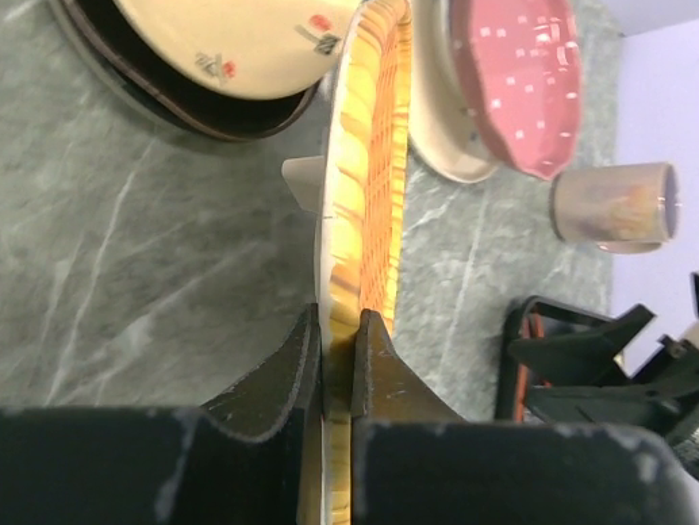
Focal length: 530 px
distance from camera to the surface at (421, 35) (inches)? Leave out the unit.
15.9

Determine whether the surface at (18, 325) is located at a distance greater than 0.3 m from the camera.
No.

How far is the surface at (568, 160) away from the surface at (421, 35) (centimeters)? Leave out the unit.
16.2

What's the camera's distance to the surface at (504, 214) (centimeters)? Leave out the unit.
51.6

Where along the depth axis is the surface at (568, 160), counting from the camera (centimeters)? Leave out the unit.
44.1

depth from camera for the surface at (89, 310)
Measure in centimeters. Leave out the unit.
23.5

